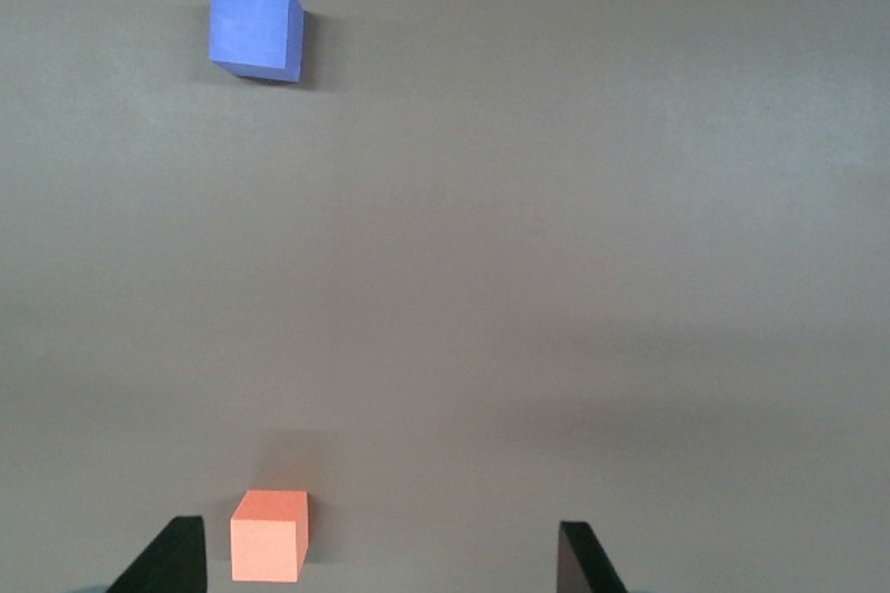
### The orange block near <270, 524> wider than 9 cm? (Y/N)
N

### Does the small matte sky-blue cube near <256, 17> need to be pushed right or left to be horizontally centred in the photo?
right

### To drag the orange block near <270, 524> across to the small matte sky-blue cube near <256, 17>, does it go up or down in the image?
up

